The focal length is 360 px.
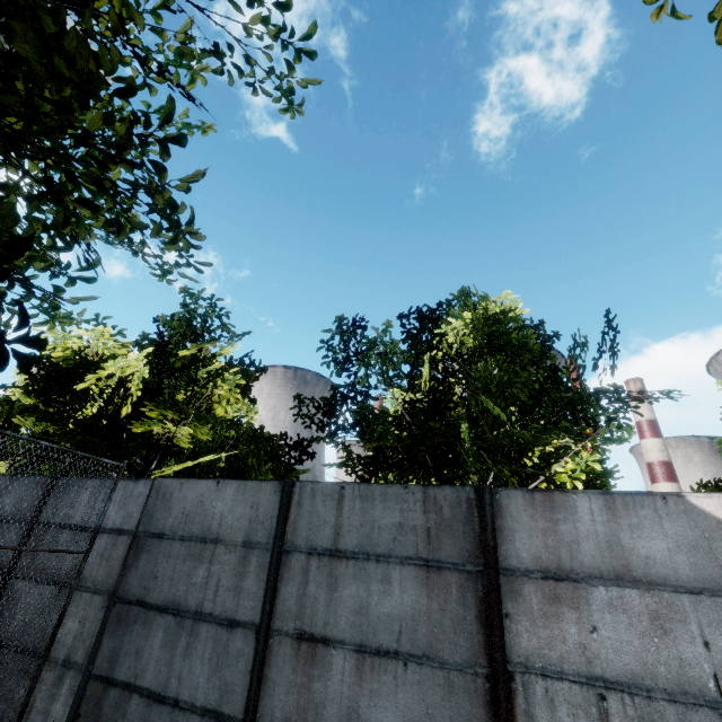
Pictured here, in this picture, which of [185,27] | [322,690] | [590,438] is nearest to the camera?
[185,27]

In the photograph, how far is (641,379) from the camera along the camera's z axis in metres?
68.9

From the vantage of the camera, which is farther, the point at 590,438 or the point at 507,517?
the point at 590,438

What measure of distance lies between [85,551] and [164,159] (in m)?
7.12

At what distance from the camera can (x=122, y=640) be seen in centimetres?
538

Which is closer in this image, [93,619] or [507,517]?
[507,517]

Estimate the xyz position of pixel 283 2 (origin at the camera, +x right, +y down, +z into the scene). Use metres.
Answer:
(-0.56, -2.59, 2.62)

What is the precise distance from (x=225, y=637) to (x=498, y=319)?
9.66 meters

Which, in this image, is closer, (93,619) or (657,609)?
(657,609)

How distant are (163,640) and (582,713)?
5287 mm

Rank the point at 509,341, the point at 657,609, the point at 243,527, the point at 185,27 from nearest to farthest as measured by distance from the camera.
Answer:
the point at 185,27 < the point at 657,609 < the point at 243,527 < the point at 509,341

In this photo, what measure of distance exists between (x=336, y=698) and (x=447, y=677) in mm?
1326

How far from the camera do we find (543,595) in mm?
4031

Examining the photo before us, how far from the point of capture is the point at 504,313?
10.4 m

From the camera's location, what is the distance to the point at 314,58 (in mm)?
2961

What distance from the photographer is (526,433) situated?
740cm

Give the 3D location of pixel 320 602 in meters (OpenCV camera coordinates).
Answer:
(-0.52, 3.13, 4.68)

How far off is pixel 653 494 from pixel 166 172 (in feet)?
19.1

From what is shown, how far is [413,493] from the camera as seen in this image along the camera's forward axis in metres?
4.89

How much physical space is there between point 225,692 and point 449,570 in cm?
328

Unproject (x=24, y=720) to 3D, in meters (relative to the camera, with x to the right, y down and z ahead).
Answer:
(-4.99, 5.32, 5.35)

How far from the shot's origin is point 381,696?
4.03 metres

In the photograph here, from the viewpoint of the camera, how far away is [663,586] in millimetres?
3742
